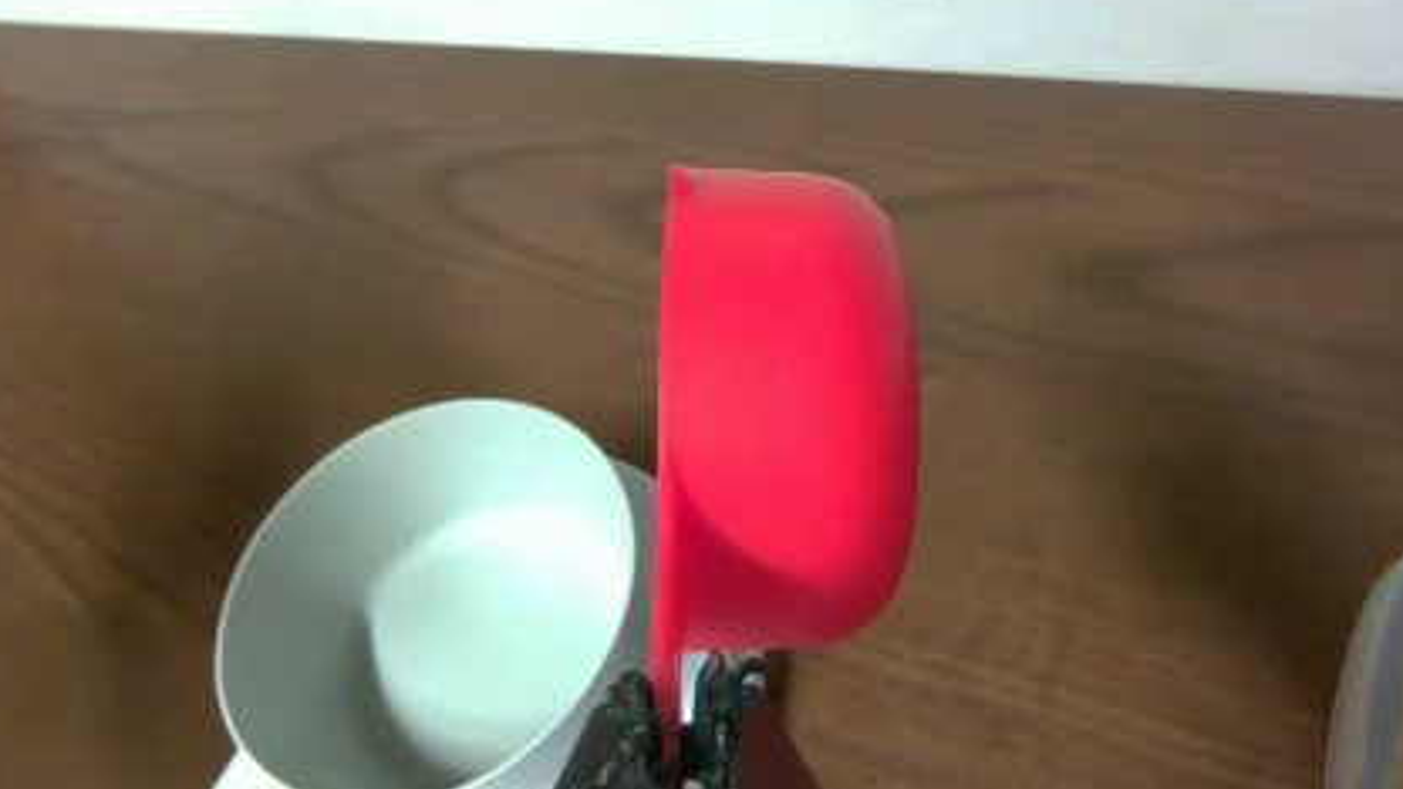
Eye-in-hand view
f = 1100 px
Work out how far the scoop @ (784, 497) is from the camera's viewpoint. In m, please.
0.092 metres.
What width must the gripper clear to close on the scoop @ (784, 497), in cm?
2.3 centimetres.
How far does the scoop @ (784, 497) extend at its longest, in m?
0.044 metres.
